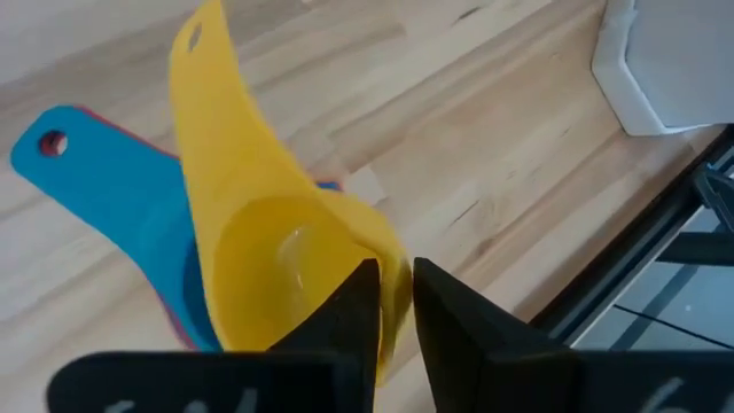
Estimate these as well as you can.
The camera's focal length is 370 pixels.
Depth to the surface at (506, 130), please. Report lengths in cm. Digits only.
25.9
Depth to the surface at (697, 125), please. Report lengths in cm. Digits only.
26.6
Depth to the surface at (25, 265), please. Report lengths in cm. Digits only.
16.6
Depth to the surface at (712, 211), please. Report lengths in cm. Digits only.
29.6
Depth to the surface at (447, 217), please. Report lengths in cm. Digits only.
24.1
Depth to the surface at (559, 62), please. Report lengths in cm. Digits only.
27.7
